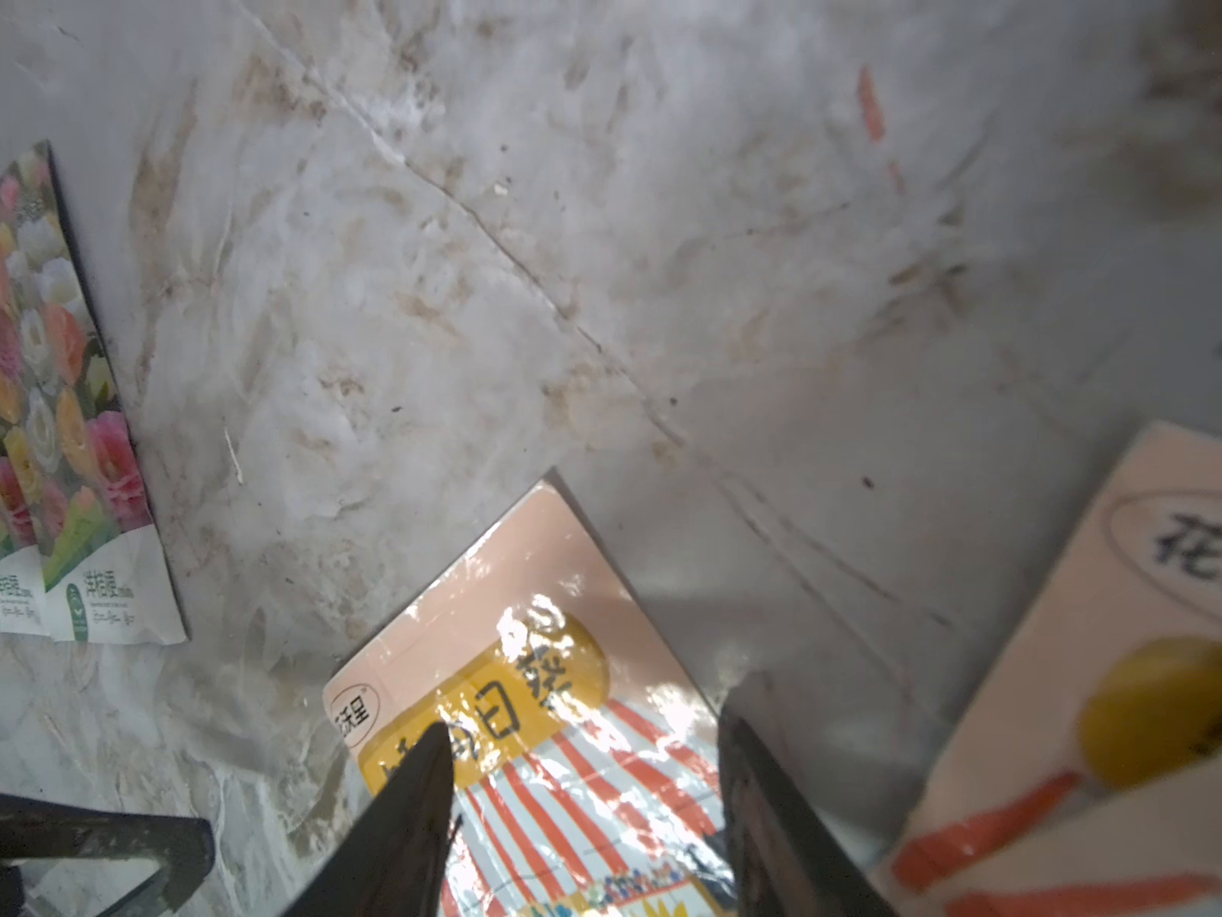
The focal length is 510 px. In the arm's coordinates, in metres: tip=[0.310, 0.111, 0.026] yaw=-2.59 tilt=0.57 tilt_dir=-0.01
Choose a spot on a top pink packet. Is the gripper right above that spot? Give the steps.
Top pink packet: pixel (561, 715)
Going straight down, the gripper lands at: (620, 706)
Error right in the picture ≈ -0.014 m
Error up in the picture ≈ -0.006 m
Picture right, in the arm's axes = (cos(yaw), sin(yaw)) = (cos(-2.59), sin(-2.59)) = (-0.852, -0.524)
Picture up, in the arm's axes = (-sin(yaw), cos(yaw)) = (0.524, -0.852)
Move = error right · picture right + error up · picture up = -0.014 · (-0.852, -0.524) + (-0.006) · (0.524, -0.852) = (0.009, 0.012) m
Goal = tip + move = (0.310, 0.111) + (0.009, 0.012) = (0.319, 0.123) m
Length of the move = √(0.009² + 0.012²) = 0.015 m
Lined up (within 0.02 m)? 0.015 < 0.02, so yes
